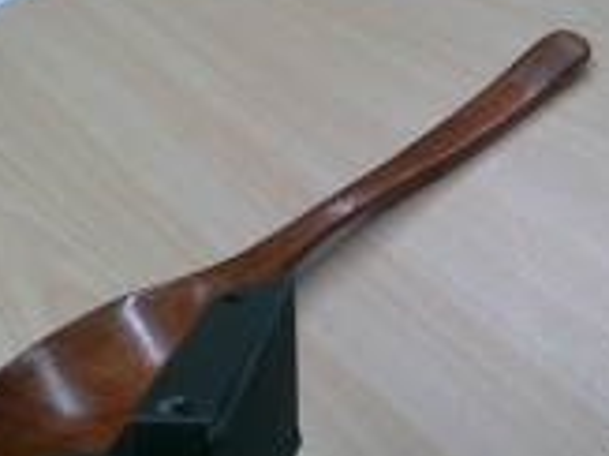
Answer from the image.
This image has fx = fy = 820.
### Distance from the point at (315, 405) to the point at (405, 147) in cm?
roughly 7.8 cm

### What is the Euclidean distance between the point at (386, 390) and the point at (595, 454) in cm?
roughly 4.6 cm

### The point at (315, 405) is how far from the camera in cm?
roughly 17.6 cm

### Depth reading at the point at (468, 136) in cm?
roughly 20.9 cm

### need distance the point at (416, 166) to the point at (468, 136)
I need it in cm.
roughly 1.7 cm

### Need to know the nearer one: the point at (595, 454) or the point at (95, 128).
the point at (595, 454)

### At what distance from the camera does the point at (386, 390) appear in cm?
roughly 17.3 cm

